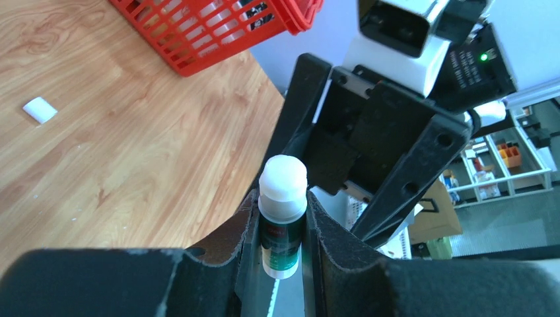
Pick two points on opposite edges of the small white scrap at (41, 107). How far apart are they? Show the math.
Real size ≈ 2.0 cm
Edges: (32, 117), (47, 102)
Size in pixels = √((47 − 32)² + (117 − 102)²) = 21 px
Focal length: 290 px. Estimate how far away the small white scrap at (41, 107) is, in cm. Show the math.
Depth = focal length × real size / size in pixels = 290 × 2.0 / 21 = 27.6 cm
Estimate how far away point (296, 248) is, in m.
0.129
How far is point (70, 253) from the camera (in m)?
0.033
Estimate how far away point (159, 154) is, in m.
0.409
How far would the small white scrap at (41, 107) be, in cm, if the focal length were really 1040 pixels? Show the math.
Depth = focal length × real size / size in pixels = 1040 × 2.0 / 21 = 99.0 cm
